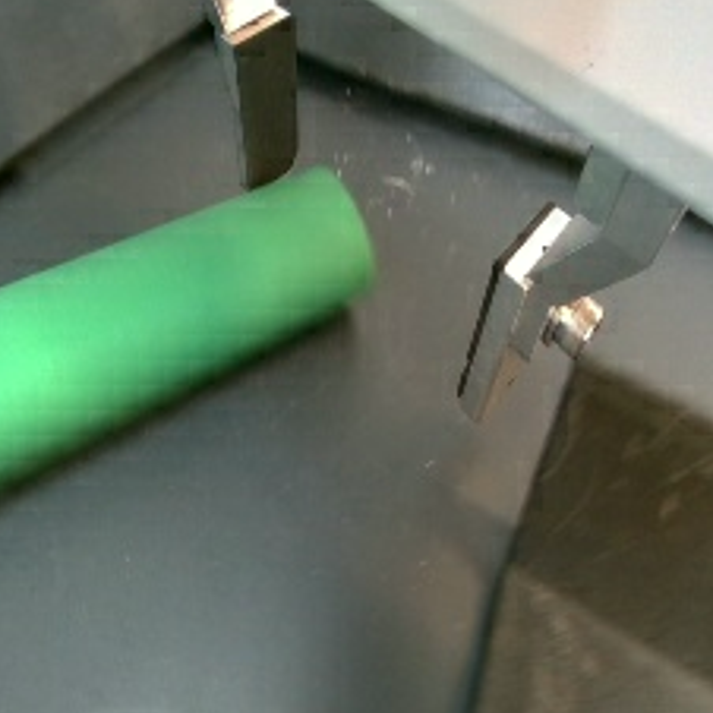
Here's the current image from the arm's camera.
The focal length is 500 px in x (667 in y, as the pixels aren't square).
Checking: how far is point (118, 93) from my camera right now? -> 8.8in
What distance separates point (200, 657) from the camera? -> 4.2in
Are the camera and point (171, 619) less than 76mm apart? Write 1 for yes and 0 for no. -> 0
